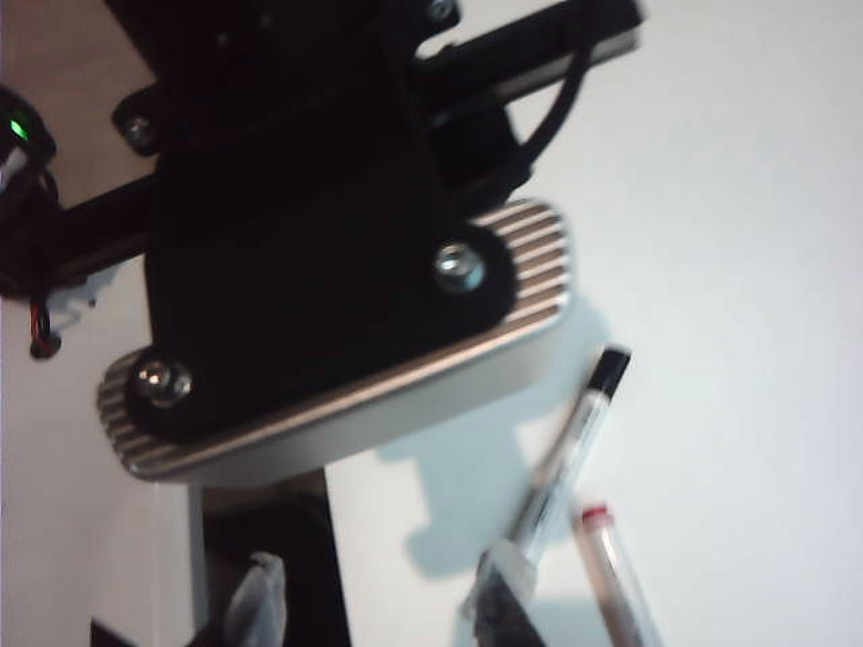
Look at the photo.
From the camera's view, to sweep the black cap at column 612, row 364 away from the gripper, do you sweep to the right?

Yes.

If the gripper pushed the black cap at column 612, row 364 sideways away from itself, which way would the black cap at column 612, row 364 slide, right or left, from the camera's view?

Right.

